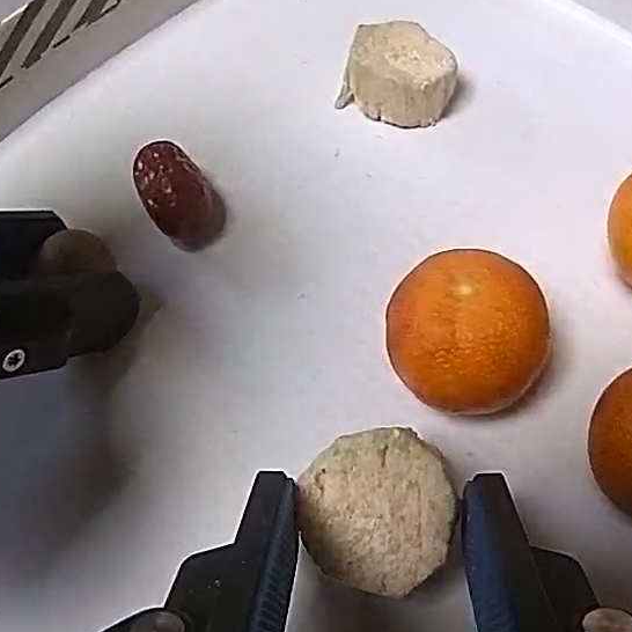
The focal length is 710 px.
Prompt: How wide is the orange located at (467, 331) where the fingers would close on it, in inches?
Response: Roughly 1.2 in

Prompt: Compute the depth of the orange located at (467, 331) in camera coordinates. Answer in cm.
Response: Roughly 12.7 cm

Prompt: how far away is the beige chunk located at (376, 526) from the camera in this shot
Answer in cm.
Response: Roughly 11.3 cm

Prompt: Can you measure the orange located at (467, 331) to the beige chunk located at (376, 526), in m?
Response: Roughly 0.038 m

